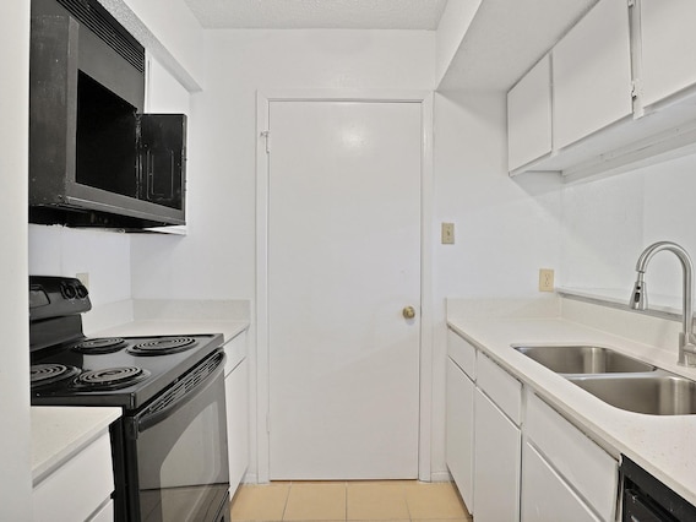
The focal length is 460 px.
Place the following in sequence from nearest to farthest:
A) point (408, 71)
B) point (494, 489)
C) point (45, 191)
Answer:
point (45, 191) < point (494, 489) < point (408, 71)

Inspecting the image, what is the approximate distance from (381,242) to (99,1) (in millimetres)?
1533

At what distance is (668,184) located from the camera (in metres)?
1.74

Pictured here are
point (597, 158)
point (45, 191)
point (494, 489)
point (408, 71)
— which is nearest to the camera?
point (45, 191)

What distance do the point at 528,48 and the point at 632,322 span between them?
120 centimetres

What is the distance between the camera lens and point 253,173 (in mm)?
2382

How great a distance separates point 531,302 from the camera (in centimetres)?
242

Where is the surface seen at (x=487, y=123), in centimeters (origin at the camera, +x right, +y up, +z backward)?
(74, 73, -241)

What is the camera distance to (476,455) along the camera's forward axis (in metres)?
1.89

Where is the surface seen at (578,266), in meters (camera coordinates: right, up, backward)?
(1.18, -0.03, -2.32)

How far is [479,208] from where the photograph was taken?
2416 millimetres

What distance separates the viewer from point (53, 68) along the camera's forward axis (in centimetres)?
99

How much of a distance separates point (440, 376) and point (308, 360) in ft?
2.32

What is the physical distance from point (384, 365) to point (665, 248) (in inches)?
55.3

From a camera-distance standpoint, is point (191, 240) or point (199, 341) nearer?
point (199, 341)

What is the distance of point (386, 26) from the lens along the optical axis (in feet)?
7.64

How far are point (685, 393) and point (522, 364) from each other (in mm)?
444

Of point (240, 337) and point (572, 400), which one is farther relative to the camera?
point (240, 337)

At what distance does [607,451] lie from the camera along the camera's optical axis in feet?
3.12

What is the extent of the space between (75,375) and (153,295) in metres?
1.14

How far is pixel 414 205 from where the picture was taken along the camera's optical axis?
2391 millimetres

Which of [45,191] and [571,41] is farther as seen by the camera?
[571,41]

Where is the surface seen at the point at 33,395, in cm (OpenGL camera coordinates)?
(-78, -33, -113)
